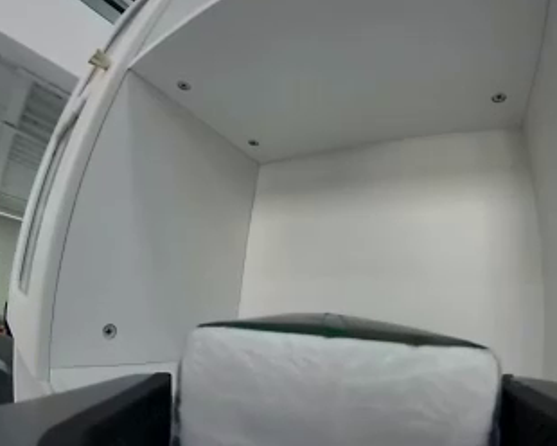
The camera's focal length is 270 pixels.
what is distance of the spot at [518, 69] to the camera About 0.175 meters.
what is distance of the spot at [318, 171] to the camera About 0.384 meters.
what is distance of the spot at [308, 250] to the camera About 0.356 meters.
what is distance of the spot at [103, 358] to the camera About 0.228 meters.
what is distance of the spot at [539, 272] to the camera About 0.191 meters.
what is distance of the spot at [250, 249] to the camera About 0.415 meters.
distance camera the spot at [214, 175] 0.374 meters.
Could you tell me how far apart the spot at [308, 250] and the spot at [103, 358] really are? Approximately 0.264 meters.
